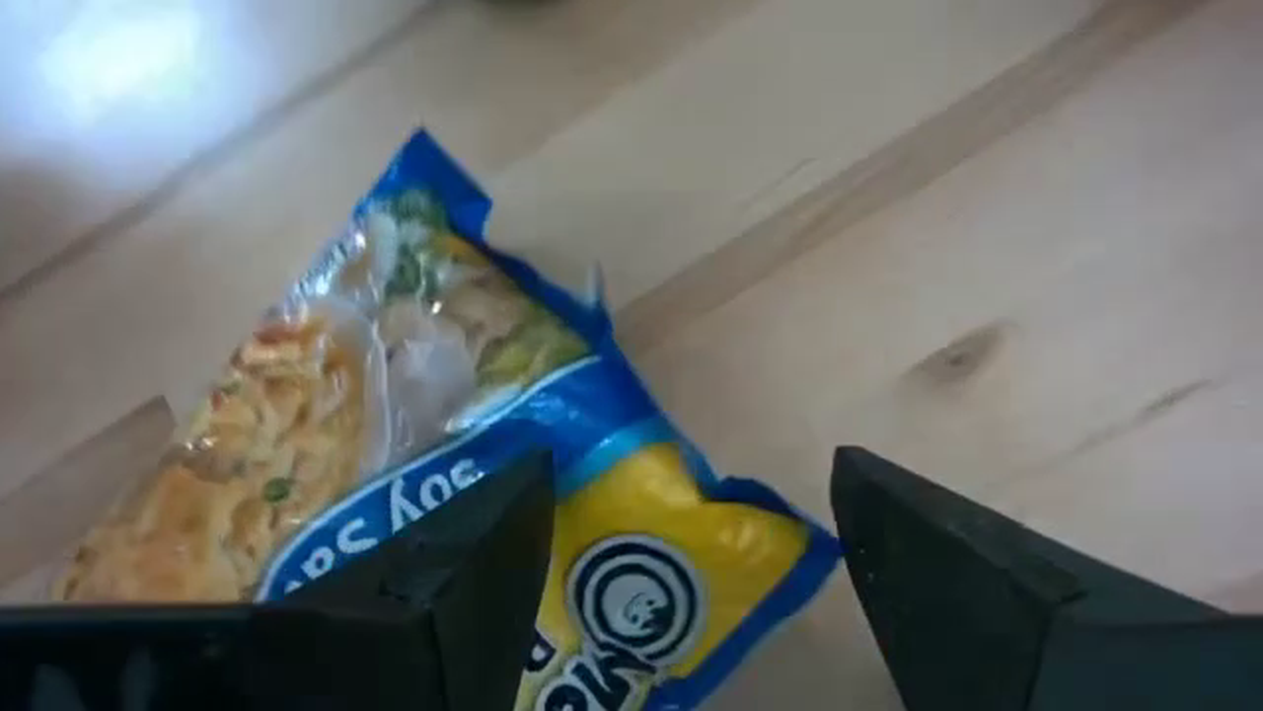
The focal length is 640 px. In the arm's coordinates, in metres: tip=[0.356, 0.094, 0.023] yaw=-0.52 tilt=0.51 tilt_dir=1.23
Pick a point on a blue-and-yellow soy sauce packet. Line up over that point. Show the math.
Blue-and-yellow soy sauce packet: at (616, 498)
Going straight down, the gripper lands at: (696, 472)
Gap right in the image ≈ -0.013 m
Gap up in the image ≈ -0.004 m
Image right, in the arm's axes = (cos(yaw), sin(yaw)) = (cos(-0.52), sin(-0.52)) = (0.868, -0.497)
Image up, in the arm's axes = (-sin(yaw), cos(yaw)) = (0.497, 0.868)
Move = gap right · image right + gap up · image up = -0.013 · (0.868, -0.497) + (-0.004) · (0.497, 0.868) = (-0.013, 0.003) m
Target = tip + move = (0.356, 0.094) + (-0.013, 0.003) = (0.343, 0.097) m
Distance to move = √((-0.013)² + 0.003²) = 0.013 m
Lined up before moving (within 0.02 m)? 0.013 < 0.02, so yes
